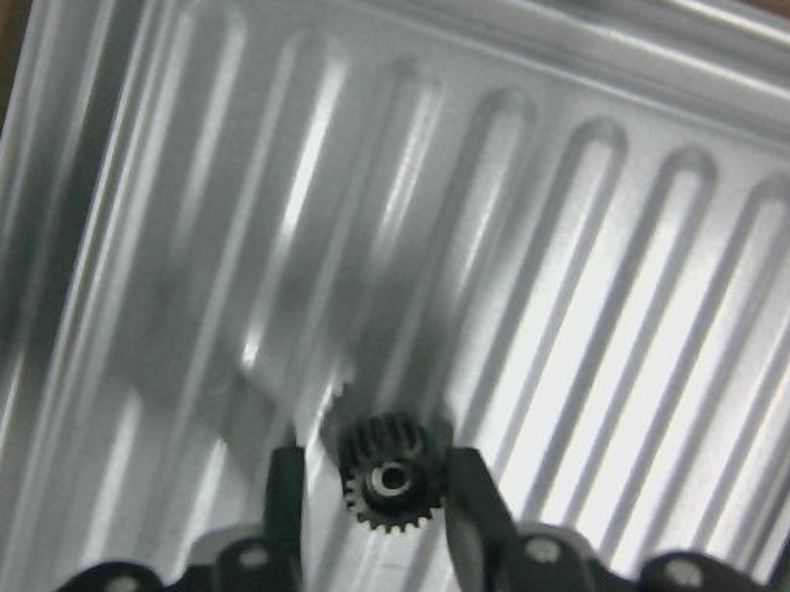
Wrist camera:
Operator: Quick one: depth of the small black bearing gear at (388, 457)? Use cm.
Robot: It's 14.6 centimeters away.
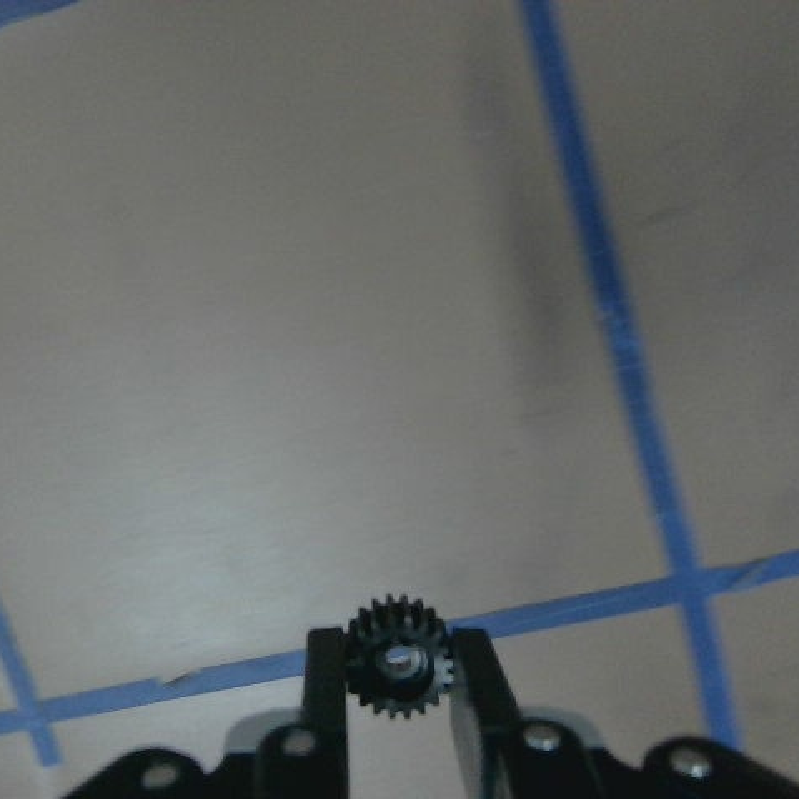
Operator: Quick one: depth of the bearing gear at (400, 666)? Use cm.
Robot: It's 14.4 centimeters away.
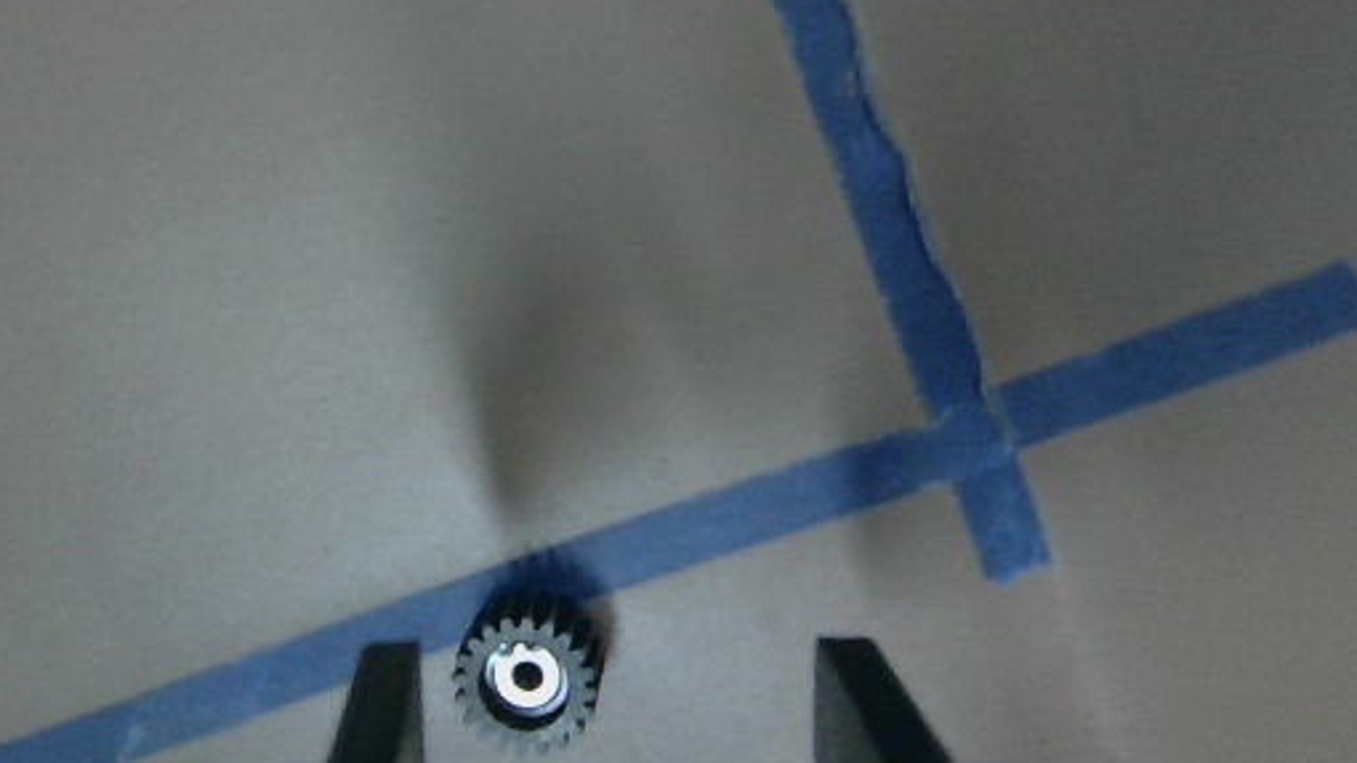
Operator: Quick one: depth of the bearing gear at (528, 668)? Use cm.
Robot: It's 18.5 centimeters away.
